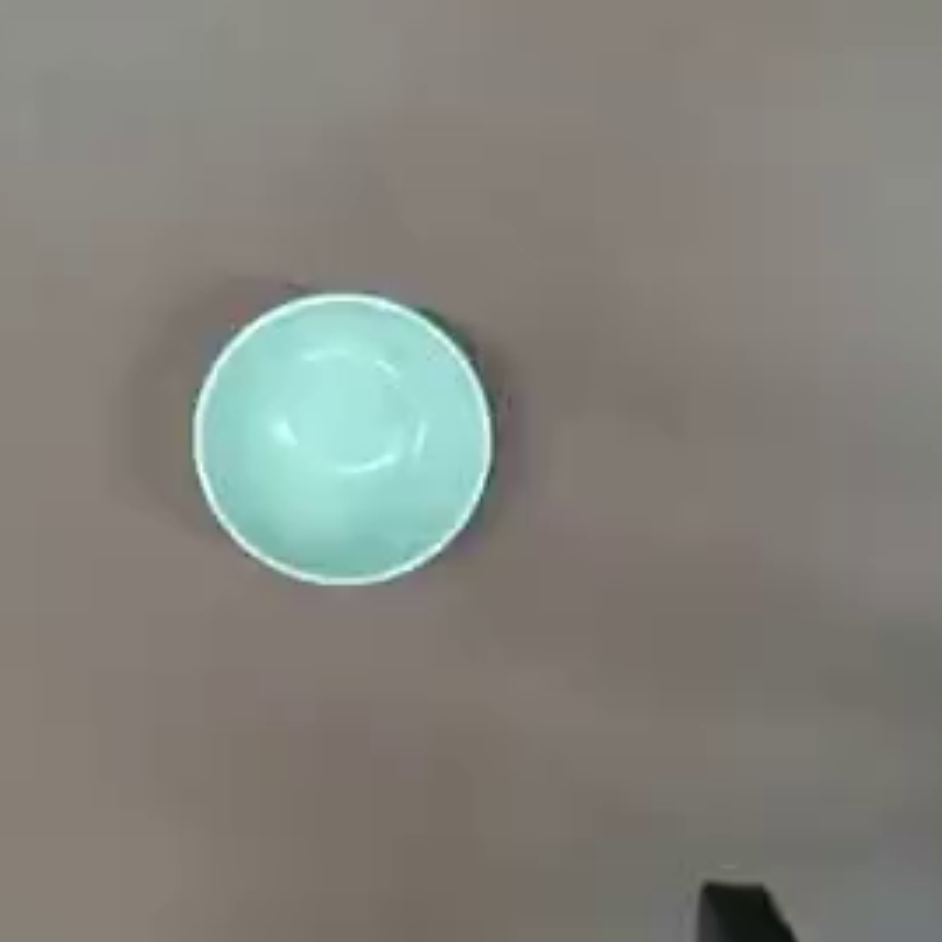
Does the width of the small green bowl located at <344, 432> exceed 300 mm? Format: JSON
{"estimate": false}

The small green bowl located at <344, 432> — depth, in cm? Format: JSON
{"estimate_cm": 60.0}

